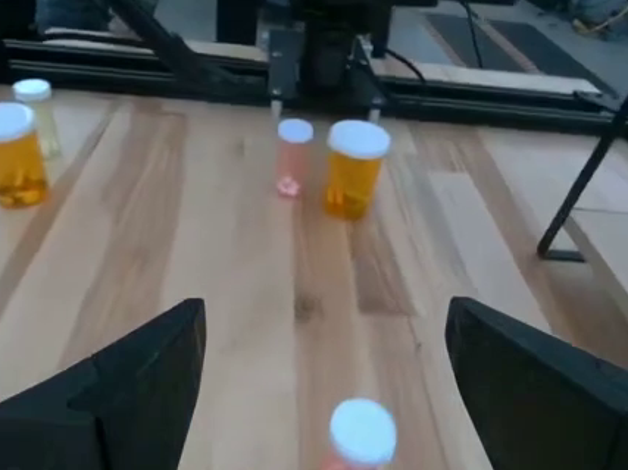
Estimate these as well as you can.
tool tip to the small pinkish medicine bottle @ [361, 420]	0.10 m
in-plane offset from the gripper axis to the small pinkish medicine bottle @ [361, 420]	right 0.02 m; down 0.08 m
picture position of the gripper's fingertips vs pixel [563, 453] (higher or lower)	higher
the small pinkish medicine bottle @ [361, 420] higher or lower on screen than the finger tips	lower
